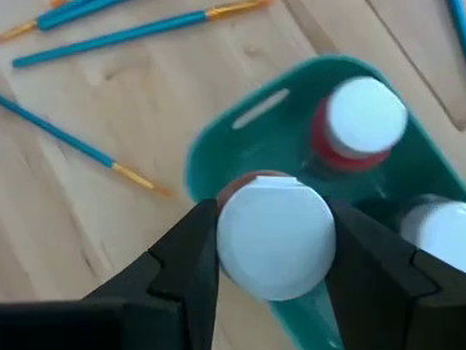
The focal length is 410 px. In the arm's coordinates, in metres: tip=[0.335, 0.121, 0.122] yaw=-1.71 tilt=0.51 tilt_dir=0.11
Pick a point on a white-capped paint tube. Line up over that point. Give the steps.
White-capped paint tube: pixel (277, 236)
Spot straight below the gripper: (279, 220)
Offset right in the picture: about 0.000 m
Offset up in the picture: about -0.003 m
Picture right, in the arm's axes = (cos(yaw), sin(yaw)) = (cos(-1.71), sin(-1.71)) = (-0.139, -0.990)
Picture up, in the arm's axes = (-sin(yaw), cos(yaw)) = (0.990, -0.139)
Move = offset right * picture right + offset up * picture up = 0.000 * (-0.139, -0.990) + (-0.003) * (0.990, -0.139) = (-0.003, 0.000) m
Goal = tip + move = (0.335, 0.121) + (-0.003, 0.000) = (0.332, 0.121) m
Length of the move = sqrt((-0.003)^2 + 0.000^2) = 0.003 m
Lined up before the move (within 0.02 m)? 0.003 < 0.02, so yes
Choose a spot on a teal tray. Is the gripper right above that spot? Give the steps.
Teal tray: pixel (254, 117)
Spot straight below the gripper: (279, 220)
Offset right in the picture: about -0.015 m
Offset up in the picture: about 0.047 m
Picture right, in the arm's axes = (cos(yaw), sin(yaw)) = (cos(-1.71), sin(-1.71)) = (-0.139, -0.990)
Picture up, in the arm's axes = (-sin(yaw), cos(yaw)) = (0.990, -0.139)
Move = offset right * picture right + offset up * picture up = -0.015 * (-0.139, -0.990) + 0.047 * (0.990, -0.139) = (0.049, 0.008) m
Goal = tip + move = (0.335, 0.121) + (0.049, 0.008) = (0.384, 0.129) m
Length of the move = sqrt(0.049^2 + 0.008^2) = 0.050 m
Lined up (within 0.02 m)? 0.050 >= 0.02, so no
